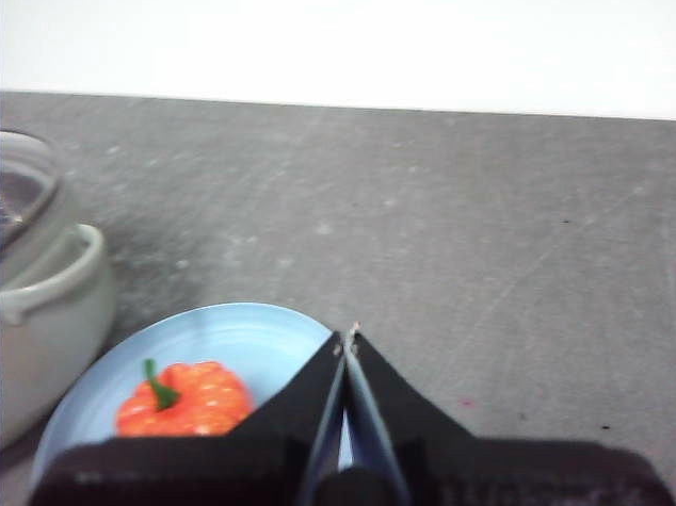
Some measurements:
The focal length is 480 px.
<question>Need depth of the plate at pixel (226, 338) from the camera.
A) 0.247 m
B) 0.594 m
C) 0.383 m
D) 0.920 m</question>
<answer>C</answer>
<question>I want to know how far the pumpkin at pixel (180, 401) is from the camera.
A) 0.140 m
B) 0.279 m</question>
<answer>B</answer>
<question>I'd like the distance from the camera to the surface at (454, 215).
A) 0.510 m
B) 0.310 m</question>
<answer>A</answer>
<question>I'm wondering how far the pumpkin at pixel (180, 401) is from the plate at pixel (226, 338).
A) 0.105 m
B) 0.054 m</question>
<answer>A</answer>
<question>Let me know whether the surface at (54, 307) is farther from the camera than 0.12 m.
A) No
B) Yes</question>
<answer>B</answer>
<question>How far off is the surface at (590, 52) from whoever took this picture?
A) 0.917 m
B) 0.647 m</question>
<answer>B</answer>
